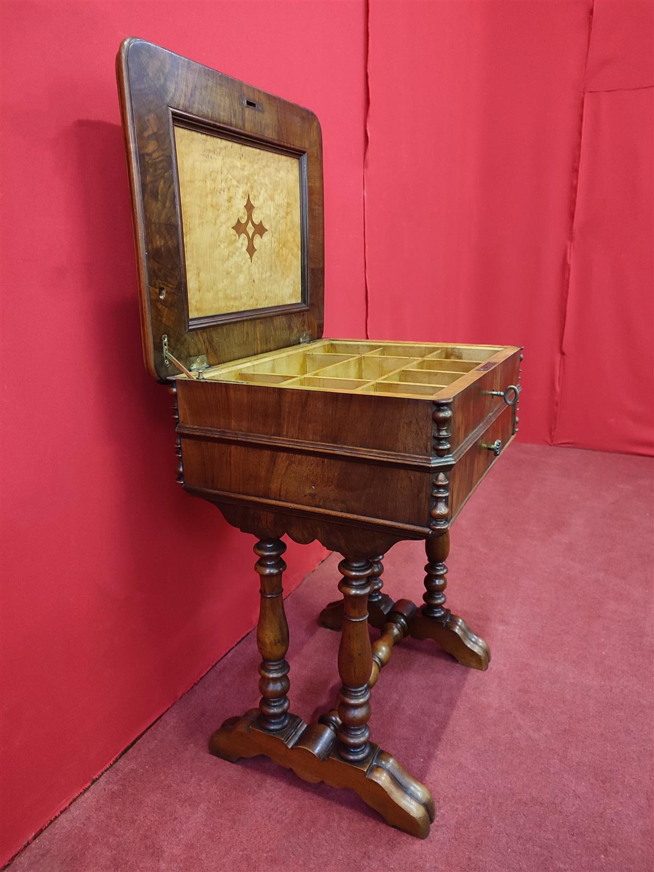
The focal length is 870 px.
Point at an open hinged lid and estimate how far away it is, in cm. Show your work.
Location: (220, 212)
Edges: (189, 60), (247, 356)
Span in pixels = sqrt((247 - 189)**2 + (356 - 60)**2) = 302 px
Actual span ~ 47.6 cm
Depth = focal length * actual span / span in pixels = 870 * 47.6 / 302 = 137.1 cm
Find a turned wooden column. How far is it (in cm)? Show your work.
Location: (354, 660)
Edges: (352, 761), (356, 561)
Span in pixels = sqrt((356 - 352)**2 + (761 - 561)**2) = 200 px
Actual span ~ 31.8 cm
Depth = focal length * actual span / span in pixels = 870 * 31.8 / 200 = 138.3 cm
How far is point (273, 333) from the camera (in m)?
1.551
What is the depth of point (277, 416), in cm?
123.3
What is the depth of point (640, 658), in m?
1.798
